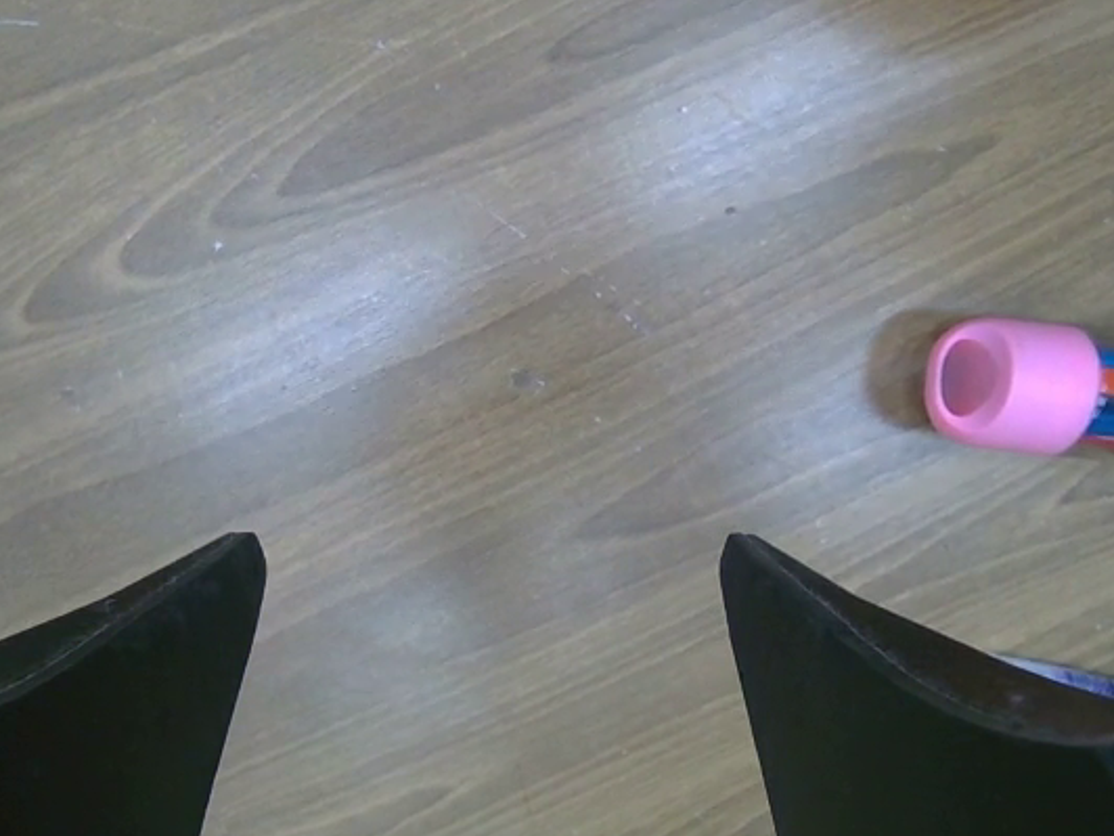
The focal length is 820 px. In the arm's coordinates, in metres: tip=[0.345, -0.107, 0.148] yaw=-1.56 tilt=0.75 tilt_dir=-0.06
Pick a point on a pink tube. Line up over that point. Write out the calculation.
Pink tube: at (1010, 386)
Going straight down, the gripper lands at: (483, 457)
Offset right in the picture ≈ 0.159 m
Offset up in the picture ≈ 0.025 m
Picture right, in the arm's axes = (cos(yaw), sin(yaw)) = (cos(-1.56), sin(-1.56)) = (0.011, -1.000)
Picture up, in the arm's axes = (-sin(yaw), cos(yaw)) = (1.000, 0.011)
Move = offset right · picture right + offset up · picture up = 0.159 · (0.011, -1.000) + 0.025 · (1.000, 0.011) = (0.027, -0.159) m
Goal = tip + move = (0.345, -0.107) + (0.027, -0.159) = (0.372, -0.266) m
Length of the move = √(0.027² + (-0.159)²) = 0.161 m
Lined up to begin with (within 0.02 m)? 0.161 ≥ 0.02, so no
